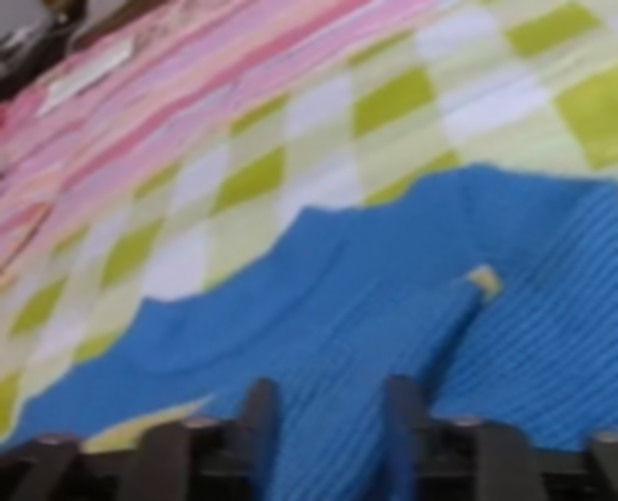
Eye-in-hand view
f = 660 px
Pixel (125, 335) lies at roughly 15.0in from the camera.
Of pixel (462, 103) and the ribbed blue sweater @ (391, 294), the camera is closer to the ribbed blue sweater @ (391, 294).
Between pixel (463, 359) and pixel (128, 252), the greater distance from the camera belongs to pixel (128, 252).
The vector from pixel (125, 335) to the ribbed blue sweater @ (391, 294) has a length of 7.1in.
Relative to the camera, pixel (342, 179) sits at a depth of 14.9in.
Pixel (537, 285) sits 9.4in from the camera.
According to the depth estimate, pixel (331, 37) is 22.2in from the camera.
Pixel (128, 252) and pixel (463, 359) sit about 12.9in from each other.
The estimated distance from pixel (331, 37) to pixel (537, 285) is 15.3in.
